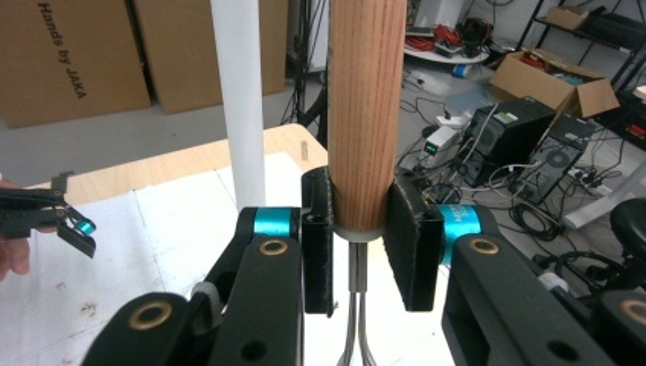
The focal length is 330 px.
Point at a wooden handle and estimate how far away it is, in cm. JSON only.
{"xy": [366, 20], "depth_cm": 7.5}
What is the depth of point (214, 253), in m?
0.443
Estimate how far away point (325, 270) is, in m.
0.079
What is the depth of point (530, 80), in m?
2.090
